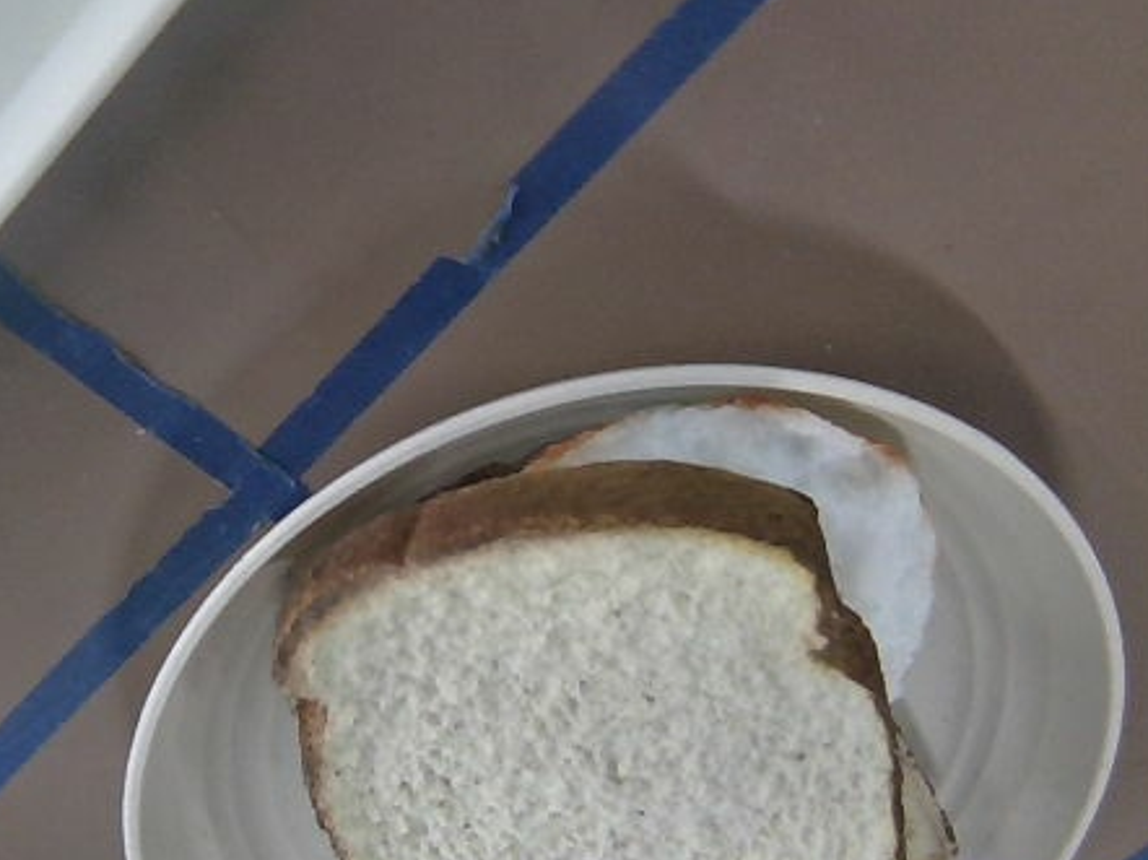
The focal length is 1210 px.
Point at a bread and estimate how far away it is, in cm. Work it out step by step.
Location: (588, 689)
Opposite edges: (311, 799), (885, 689)
Apparent size = √((885 - 311)² + (799 - 689)²) = 584 px
Real size ≈ 9.9 cm
Distance from the camera = focal length · real size / apparent size = 1210 · 9.9 / 584 = 20.5 cm
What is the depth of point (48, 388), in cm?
21.1
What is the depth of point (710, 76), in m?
0.193
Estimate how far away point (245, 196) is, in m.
0.197
